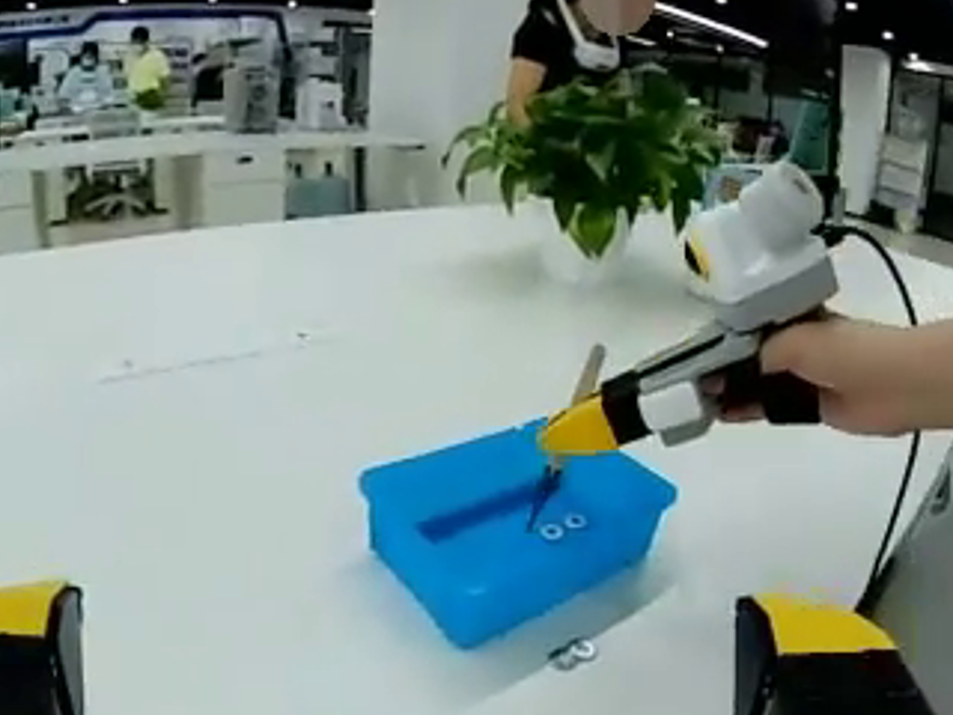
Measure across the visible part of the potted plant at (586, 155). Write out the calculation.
Actual size ≈ 21.9 cm
Edges: (553, 94), (627, 230)
Size in the image = √((627 - 553)² + (230 - 94)²) = 155 px
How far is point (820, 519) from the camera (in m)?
0.391
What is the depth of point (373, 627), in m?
0.313
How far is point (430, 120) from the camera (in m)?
3.283
